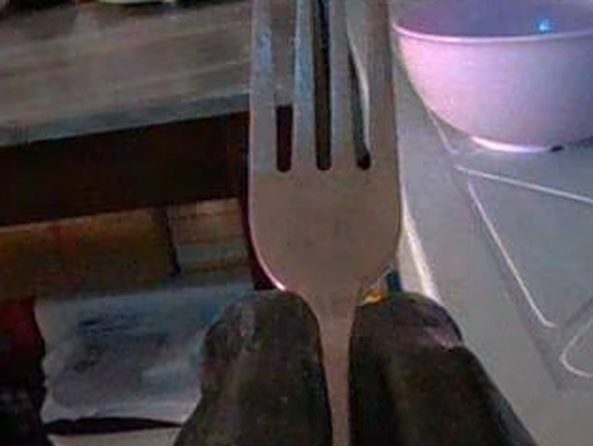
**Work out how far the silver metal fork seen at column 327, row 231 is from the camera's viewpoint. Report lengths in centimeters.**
Roughly 11.1cm.

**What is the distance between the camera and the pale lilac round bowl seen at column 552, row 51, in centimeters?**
Roughly 32.3cm.

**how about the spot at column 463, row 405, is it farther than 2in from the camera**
Yep.

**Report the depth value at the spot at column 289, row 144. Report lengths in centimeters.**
Roughly 13.2cm.

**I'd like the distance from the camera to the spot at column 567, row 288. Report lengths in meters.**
Roughly 0.271m.

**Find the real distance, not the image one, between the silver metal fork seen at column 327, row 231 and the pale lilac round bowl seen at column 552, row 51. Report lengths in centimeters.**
Roughly 24.4cm.

